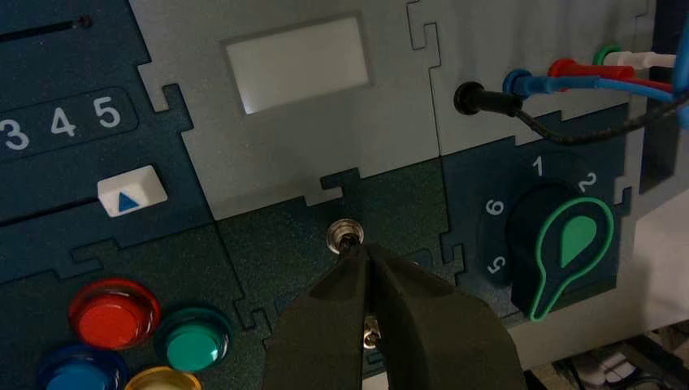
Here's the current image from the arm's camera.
1. how far the green-tipped knob at (x=565, y=248) from the pale label plate at (x=296, y=64)
Report lengths in metres. Return JSON.
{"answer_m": 0.140}
2. How far off is the green-tipped knob at (x=565, y=248) from whoever took this picture (metres)? Return JSON.
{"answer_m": 0.158}
3. how much behind the pale label plate at (x=296, y=64) is the top switch at (x=343, y=236)
Report lengths in metres. Return JSON.
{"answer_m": 0.023}
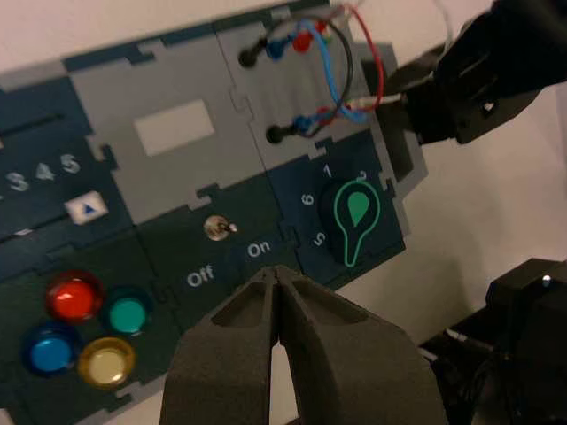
4. how far the top switch at (x=218, y=227) from the pale label at (x=174, y=127)
Report lengths in metres. Return JSON.
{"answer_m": 0.073}
5. How far off is the spot at (x=26, y=68) from whoever took this picture (metres)? Return JSON.
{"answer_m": 0.208}
